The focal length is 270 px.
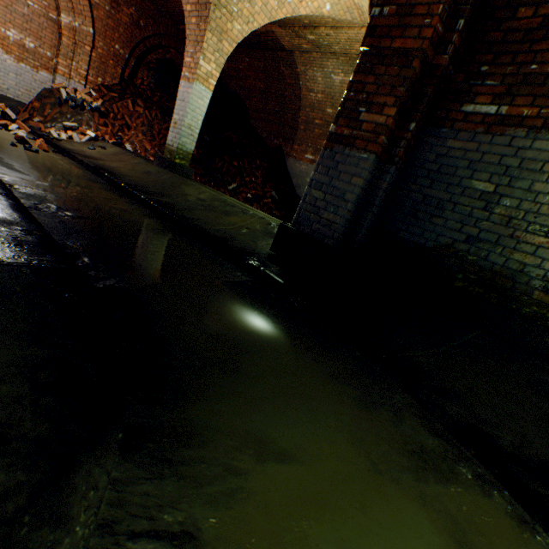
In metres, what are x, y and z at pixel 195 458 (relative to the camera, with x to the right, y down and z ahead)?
(-0.26, 0.61, 0.91)

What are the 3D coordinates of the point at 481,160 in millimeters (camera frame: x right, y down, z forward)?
(2205, -1210, 2922)

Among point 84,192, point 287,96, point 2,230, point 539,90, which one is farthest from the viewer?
point 287,96

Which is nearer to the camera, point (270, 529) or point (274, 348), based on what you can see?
point (270, 529)

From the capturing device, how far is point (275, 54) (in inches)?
336

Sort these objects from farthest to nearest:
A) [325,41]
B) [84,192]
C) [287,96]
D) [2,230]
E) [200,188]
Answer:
[287,96] → [325,41] → [200,188] → [84,192] → [2,230]

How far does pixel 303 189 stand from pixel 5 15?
8995 mm

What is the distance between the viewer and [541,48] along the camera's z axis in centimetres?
260

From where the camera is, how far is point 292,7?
553 centimetres

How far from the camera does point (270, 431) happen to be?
1137 millimetres

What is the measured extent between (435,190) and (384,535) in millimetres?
3318

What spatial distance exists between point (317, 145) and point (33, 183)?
27.4 ft

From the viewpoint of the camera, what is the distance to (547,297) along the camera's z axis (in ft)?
8.09

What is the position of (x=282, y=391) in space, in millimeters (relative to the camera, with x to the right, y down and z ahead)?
(41, 596, 1396)

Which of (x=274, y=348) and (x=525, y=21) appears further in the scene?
(x=525, y=21)

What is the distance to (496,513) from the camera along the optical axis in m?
1.19

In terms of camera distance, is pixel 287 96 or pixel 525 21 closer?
pixel 525 21

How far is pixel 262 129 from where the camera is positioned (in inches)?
422

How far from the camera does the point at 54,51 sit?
7.78 meters

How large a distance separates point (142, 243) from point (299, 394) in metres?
2.05

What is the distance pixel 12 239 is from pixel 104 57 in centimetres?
1014

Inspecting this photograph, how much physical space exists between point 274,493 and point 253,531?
13 centimetres

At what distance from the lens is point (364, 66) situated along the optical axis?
3.02m
